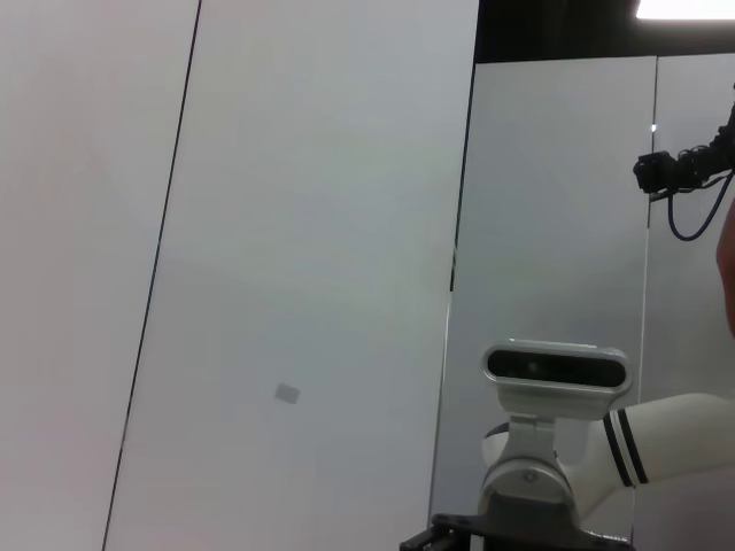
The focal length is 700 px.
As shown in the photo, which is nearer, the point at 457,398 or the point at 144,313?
the point at 144,313

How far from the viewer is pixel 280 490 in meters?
0.822

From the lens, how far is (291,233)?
2.878 feet

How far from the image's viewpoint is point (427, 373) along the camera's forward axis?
33.45 inches

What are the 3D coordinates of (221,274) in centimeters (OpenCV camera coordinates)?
(-17.1, -0.5, 86.4)

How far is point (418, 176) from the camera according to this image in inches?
35.28

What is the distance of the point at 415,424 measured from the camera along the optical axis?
838mm

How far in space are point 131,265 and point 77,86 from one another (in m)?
0.214

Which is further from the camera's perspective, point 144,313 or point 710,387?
point 710,387

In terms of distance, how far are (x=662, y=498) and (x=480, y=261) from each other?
566mm

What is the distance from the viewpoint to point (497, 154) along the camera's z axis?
5.084 feet

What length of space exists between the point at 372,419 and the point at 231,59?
49.5 cm

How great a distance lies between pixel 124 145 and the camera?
2.627 ft

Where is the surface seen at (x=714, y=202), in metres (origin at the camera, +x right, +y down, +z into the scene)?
(0.689, -0.148, 1.373)

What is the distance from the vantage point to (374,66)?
921 mm

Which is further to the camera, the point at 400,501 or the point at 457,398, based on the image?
the point at 457,398

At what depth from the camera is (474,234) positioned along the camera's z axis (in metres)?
1.511

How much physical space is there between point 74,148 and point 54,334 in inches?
7.87

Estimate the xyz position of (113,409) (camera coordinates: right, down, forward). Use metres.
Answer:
(-0.287, 0.152, 0.819)

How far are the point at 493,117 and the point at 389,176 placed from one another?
77.0 cm

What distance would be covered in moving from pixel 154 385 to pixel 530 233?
2.966 ft
